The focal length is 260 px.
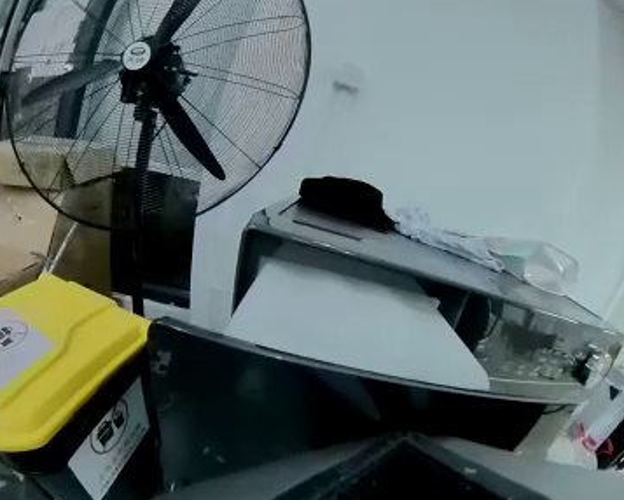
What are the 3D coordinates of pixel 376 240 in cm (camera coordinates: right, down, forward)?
(7.4, -1.2, 30.5)

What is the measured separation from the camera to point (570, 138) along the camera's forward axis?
2.701 feet

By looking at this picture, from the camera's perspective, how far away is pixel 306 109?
35.55 inches

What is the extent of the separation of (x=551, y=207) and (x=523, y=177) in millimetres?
231

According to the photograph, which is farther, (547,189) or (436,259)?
(547,189)

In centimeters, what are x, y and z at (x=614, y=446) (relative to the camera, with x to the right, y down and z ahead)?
(178.7, 119.0, 61.3)

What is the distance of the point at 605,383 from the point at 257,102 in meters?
1.812

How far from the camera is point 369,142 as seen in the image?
92.0 cm

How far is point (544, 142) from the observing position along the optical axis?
84.7cm

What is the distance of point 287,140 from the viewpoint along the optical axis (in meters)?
0.931

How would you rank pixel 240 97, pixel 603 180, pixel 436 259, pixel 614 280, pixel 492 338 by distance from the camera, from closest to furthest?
pixel 492 338, pixel 436 259, pixel 240 97, pixel 603 180, pixel 614 280

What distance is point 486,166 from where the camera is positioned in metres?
0.901

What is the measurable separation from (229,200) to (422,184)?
69.7cm

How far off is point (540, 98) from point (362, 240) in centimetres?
122.1

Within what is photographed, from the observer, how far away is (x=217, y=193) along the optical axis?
28.51 inches

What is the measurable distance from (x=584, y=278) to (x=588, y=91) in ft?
3.382

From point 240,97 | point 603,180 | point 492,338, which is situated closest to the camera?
point 492,338

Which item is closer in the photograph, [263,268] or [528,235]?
[263,268]

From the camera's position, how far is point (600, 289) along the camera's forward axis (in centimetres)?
96.6

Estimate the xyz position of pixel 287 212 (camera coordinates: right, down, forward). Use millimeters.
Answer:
(-29, -44, 323)

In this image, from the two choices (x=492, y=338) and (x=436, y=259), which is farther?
(x=436, y=259)

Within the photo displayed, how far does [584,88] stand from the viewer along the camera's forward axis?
2.469 feet

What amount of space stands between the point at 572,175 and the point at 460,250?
3.709ft
